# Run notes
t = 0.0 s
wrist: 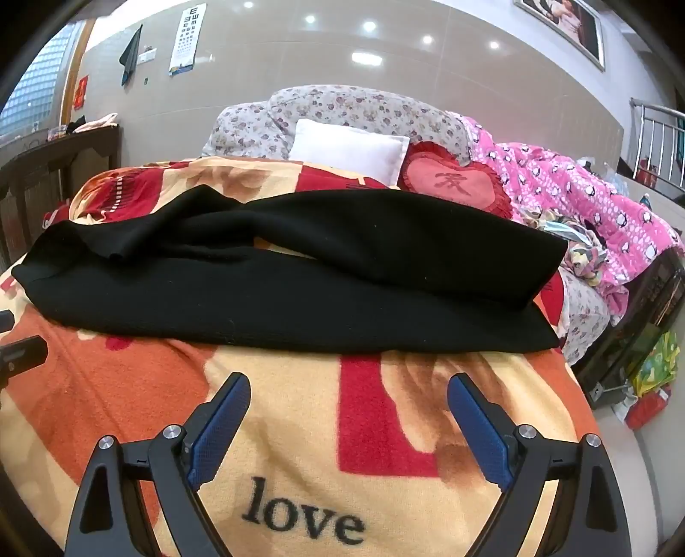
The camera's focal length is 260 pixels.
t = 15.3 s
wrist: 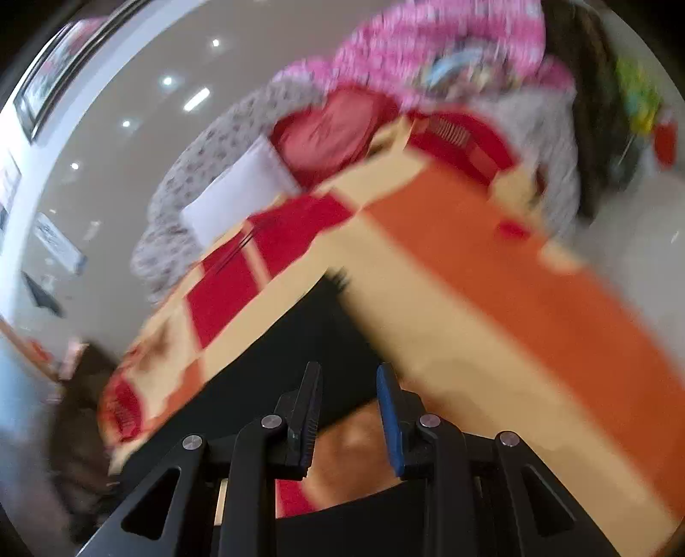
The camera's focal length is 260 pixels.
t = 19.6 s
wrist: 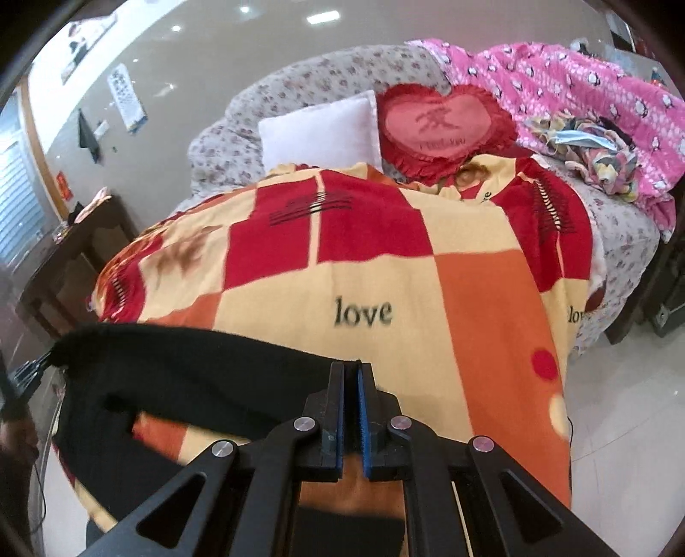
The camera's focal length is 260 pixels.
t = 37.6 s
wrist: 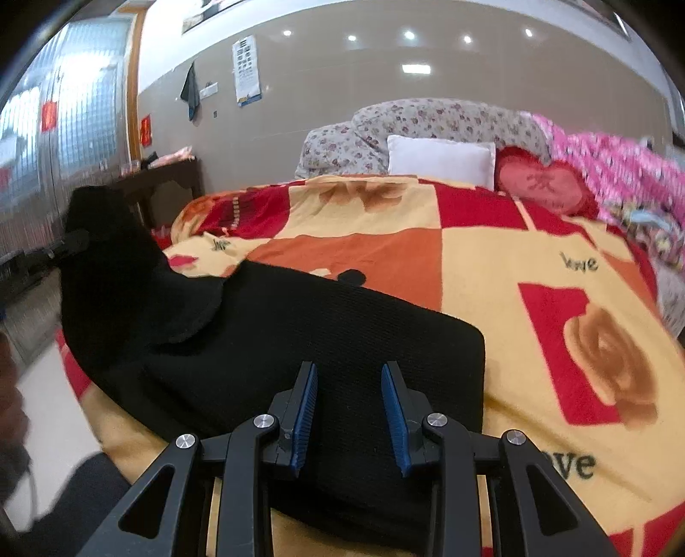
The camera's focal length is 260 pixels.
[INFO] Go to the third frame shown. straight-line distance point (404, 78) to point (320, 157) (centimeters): 42
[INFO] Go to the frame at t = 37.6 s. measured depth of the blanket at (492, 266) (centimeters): 24
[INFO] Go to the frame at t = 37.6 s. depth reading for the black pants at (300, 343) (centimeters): 13
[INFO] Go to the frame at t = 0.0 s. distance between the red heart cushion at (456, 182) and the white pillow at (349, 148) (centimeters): 38
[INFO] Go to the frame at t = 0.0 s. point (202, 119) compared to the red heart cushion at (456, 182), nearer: red heart cushion at (456, 182)
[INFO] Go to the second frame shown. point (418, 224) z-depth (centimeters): 20
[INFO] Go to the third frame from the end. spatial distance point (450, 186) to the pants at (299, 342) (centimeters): 19
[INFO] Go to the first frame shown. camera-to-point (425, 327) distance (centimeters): 20
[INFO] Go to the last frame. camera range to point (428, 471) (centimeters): 6
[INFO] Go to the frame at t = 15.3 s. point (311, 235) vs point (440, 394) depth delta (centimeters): 14
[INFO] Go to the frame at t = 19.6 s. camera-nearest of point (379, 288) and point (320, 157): point (379, 288)
